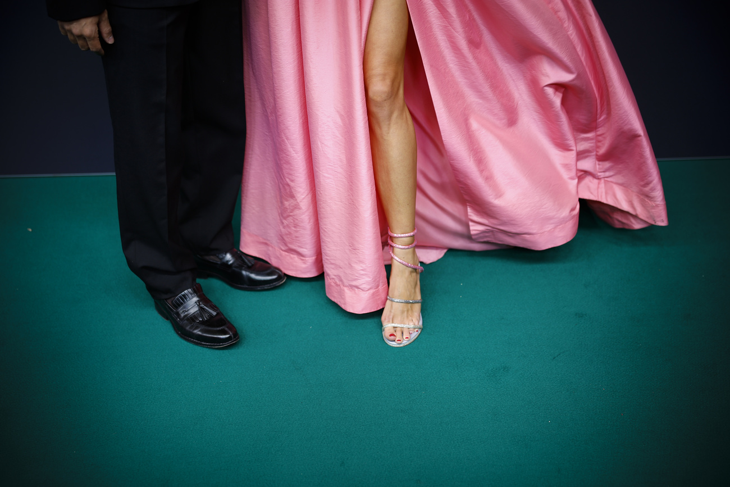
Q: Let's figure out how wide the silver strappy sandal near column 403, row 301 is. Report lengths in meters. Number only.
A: 0.08
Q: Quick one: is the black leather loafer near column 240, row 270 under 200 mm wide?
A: Yes
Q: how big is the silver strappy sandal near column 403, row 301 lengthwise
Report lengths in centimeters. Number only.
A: 26
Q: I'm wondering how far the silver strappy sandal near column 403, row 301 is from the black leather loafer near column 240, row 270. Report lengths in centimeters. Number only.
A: 44
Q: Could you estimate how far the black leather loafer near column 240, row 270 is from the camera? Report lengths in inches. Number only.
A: 67
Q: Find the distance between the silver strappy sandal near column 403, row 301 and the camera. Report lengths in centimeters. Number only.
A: 156
